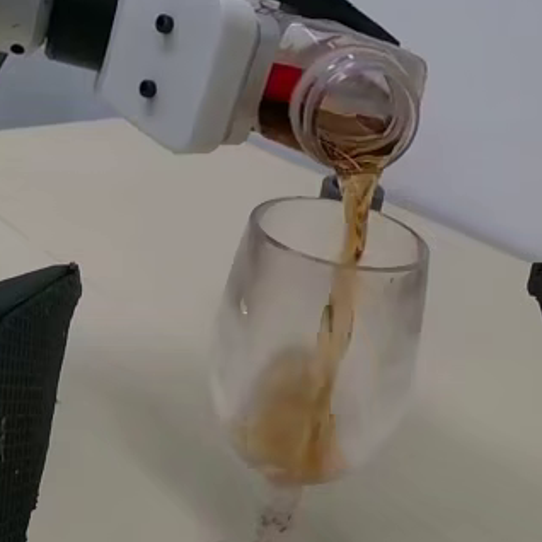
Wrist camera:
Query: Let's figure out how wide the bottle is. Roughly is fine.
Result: roughly 46 millimeters
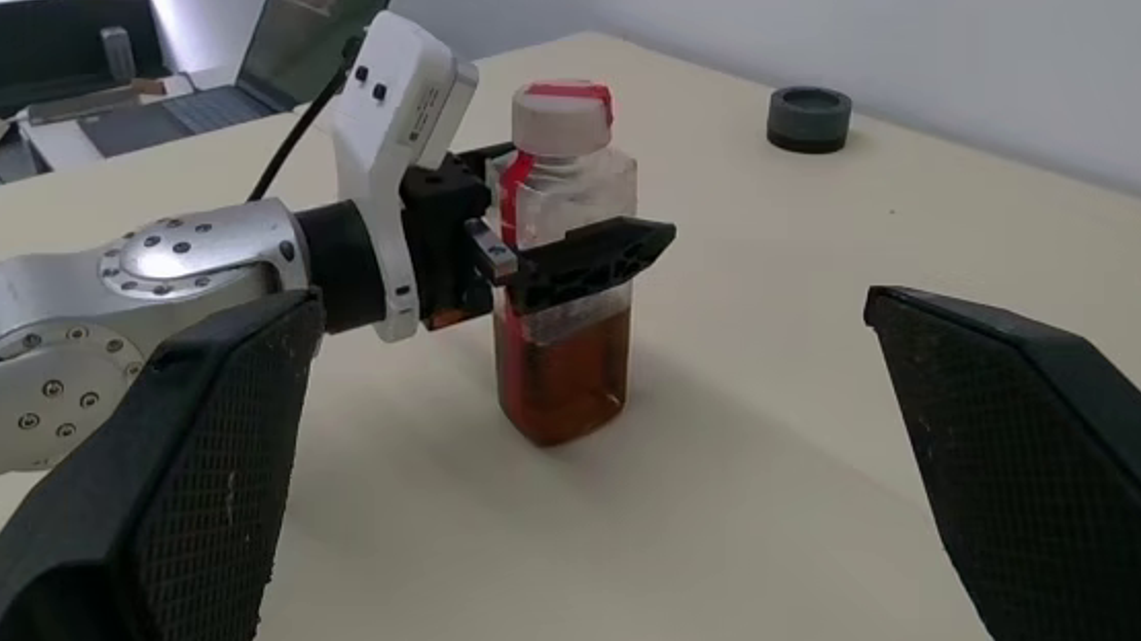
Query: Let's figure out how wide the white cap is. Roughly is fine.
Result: roughly 35 millimeters
